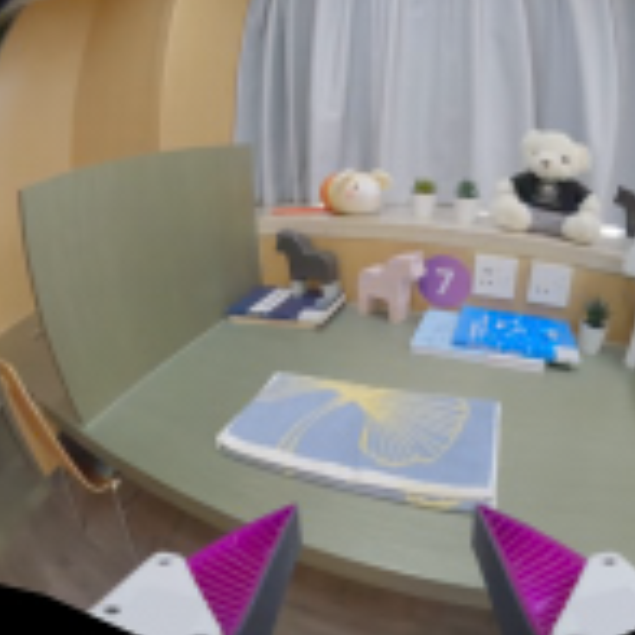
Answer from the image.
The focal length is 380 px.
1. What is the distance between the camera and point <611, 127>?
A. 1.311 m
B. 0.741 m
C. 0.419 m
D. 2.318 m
B
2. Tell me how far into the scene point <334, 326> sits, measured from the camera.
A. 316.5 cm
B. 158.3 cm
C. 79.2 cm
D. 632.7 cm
C
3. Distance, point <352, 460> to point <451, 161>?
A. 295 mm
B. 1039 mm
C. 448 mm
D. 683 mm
B
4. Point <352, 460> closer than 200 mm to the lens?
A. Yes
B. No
B
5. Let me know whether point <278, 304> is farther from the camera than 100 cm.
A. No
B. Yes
A
